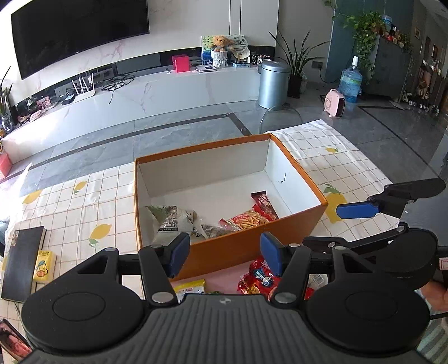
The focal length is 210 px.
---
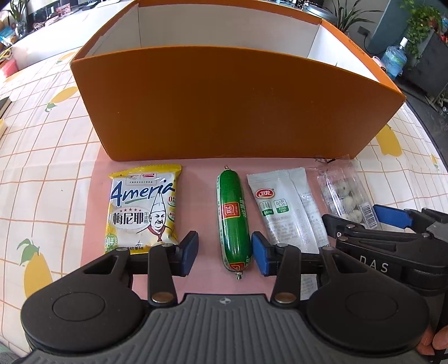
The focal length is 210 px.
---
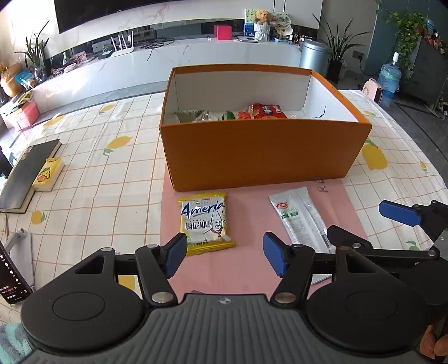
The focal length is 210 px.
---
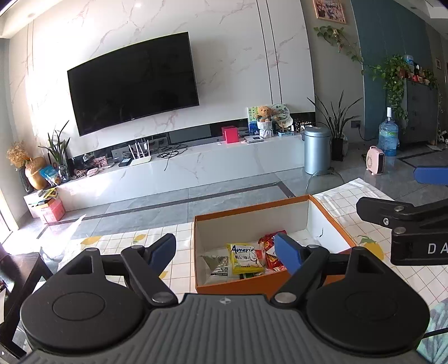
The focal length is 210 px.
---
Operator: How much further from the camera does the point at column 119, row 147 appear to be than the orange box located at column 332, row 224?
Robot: 144.6 centimeters
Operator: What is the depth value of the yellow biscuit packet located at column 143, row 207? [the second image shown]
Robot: 15.3 centimeters
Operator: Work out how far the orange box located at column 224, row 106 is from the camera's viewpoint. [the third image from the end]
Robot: 14.6 centimeters
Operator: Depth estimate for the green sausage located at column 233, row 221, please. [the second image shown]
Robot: 15.3 centimeters
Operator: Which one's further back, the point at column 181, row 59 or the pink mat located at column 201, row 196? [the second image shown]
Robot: The pink mat located at column 201, row 196
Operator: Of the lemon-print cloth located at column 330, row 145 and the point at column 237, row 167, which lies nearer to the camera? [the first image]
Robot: The point at column 237, row 167
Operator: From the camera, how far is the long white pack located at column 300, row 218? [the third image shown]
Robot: 26.4 centimeters
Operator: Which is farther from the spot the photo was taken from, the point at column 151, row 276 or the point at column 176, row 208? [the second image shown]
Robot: The point at column 176, row 208
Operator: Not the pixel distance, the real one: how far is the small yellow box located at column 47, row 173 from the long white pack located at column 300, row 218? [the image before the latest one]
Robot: 44.4 centimeters
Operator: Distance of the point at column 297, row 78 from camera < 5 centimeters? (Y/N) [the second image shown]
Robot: N
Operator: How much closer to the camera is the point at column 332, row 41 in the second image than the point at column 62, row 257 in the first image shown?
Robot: 10.5 centimeters
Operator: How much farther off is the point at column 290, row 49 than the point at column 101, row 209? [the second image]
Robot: 12.3 centimeters
